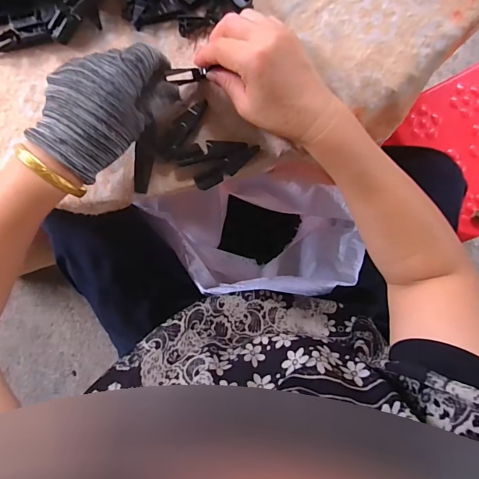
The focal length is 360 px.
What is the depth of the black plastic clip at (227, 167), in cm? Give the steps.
Endpoints: (196, 186), (259, 147)
Actual size ≈ 6.9 cm
Size in pixels = √((259 - 196)² + (186 - 147)²) = 74 px
Depth = focal length × actual size / size in pixels = 360 × 6.9 / 74 = 33.6 cm
